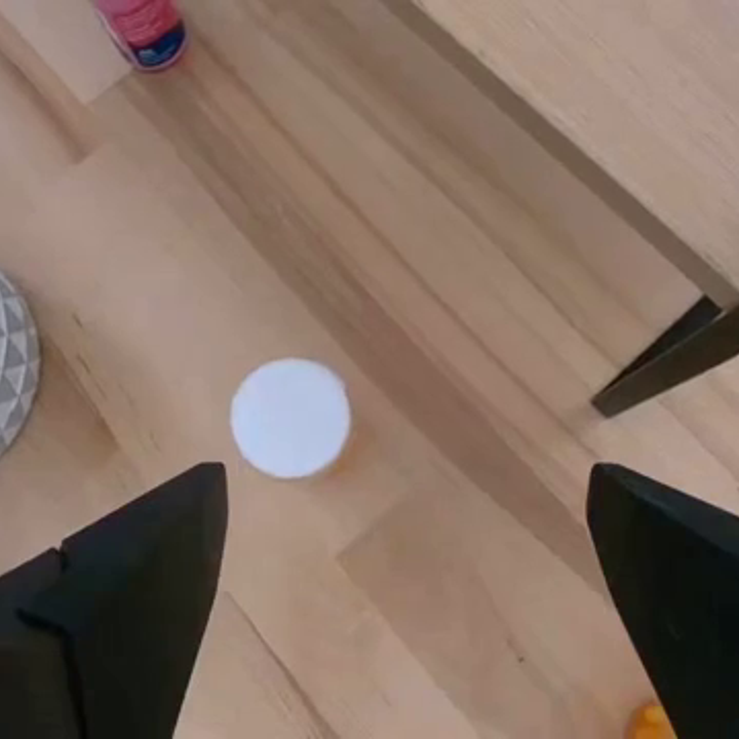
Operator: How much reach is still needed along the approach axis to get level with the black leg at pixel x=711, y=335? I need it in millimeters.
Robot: 79 mm.
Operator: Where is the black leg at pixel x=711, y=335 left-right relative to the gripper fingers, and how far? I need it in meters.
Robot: Right by 0.088 m.
